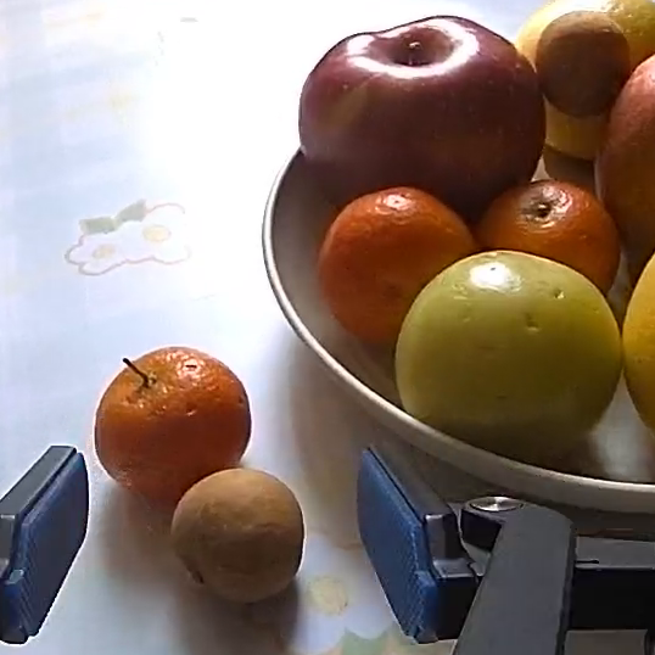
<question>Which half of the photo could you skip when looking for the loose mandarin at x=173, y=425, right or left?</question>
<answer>right</answer>
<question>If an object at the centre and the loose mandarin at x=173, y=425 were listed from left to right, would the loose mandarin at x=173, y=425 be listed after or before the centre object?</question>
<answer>before</answer>
